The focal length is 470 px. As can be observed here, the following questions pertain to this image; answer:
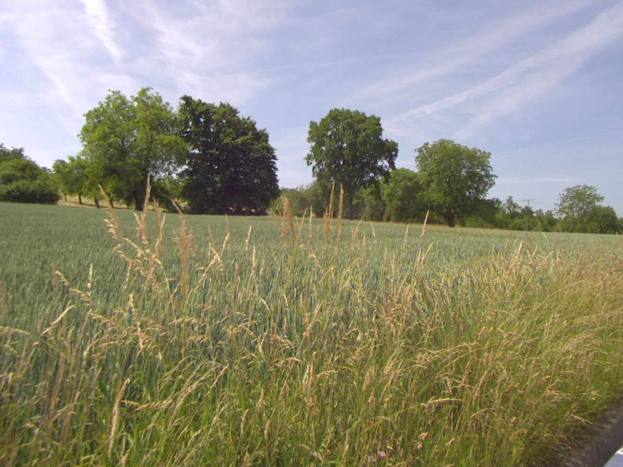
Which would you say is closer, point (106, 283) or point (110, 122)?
point (106, 283)

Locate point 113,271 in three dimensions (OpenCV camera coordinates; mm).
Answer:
(-2100, 397, 4774)

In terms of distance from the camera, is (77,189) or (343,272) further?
(77,189)

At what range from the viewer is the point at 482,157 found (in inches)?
3213

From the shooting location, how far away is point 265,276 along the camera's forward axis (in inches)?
186

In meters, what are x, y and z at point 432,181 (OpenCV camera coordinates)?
(20.04, -8.43, 80.83)

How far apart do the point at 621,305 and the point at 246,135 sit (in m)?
45.3

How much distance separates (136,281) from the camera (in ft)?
13.0

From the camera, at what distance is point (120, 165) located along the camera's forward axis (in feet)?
146

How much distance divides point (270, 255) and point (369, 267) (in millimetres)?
1369

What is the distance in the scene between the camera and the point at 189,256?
5628 millimetres

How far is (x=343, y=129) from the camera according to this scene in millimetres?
78859

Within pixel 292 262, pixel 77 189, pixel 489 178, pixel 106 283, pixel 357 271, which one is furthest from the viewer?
pixel 489 178

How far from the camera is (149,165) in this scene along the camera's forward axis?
52.7 metres

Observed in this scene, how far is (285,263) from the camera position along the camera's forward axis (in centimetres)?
612

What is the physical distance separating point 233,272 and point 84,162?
4536 cm

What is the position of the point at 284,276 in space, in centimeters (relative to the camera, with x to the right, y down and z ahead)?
(-29, 43, 486)

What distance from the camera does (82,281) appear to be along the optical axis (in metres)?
3.66

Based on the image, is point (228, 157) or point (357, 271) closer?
point (357, 271)

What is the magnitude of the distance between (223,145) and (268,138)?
956 centimetres

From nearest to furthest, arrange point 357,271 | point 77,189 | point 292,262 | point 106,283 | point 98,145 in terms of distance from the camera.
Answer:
point 106,283, point 357,271, point 292,262, point 98,145, point 77,189

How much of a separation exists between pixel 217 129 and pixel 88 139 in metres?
13.2

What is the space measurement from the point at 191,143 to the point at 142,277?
46476 millimetres
